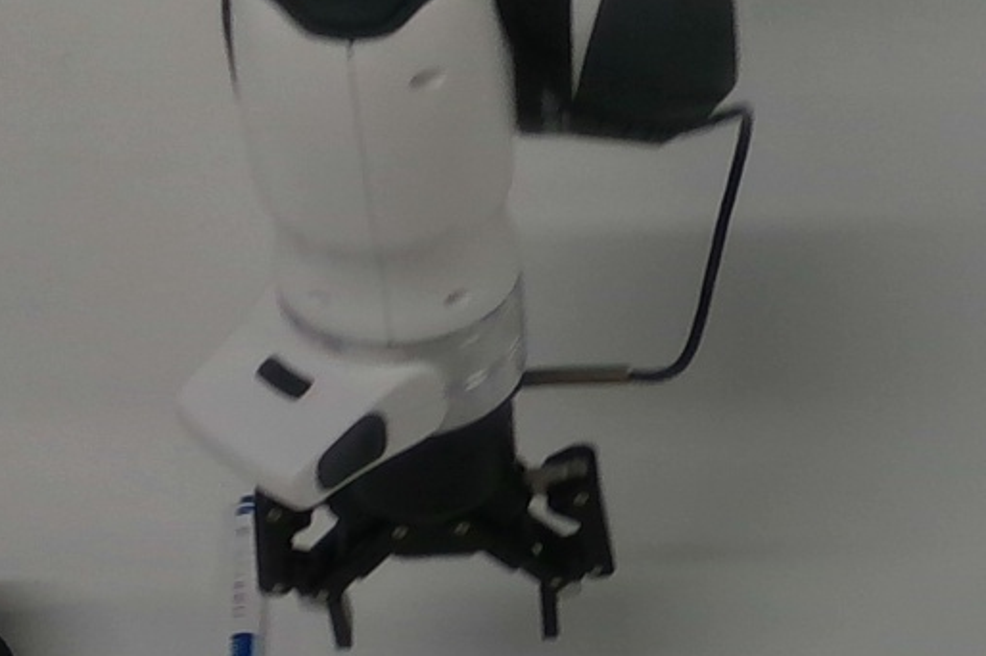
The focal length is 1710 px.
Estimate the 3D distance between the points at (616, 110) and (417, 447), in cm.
14.1
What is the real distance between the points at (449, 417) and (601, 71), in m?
0.13
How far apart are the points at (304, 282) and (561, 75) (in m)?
0.12
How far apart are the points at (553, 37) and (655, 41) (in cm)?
3.5
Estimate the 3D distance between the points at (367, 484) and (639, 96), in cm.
17.6
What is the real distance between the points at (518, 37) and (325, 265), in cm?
10.5
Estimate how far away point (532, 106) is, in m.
0.60
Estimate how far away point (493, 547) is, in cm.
70.7
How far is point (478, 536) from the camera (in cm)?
69.7
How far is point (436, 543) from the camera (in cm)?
71.0
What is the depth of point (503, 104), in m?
0.54
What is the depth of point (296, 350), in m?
0.59
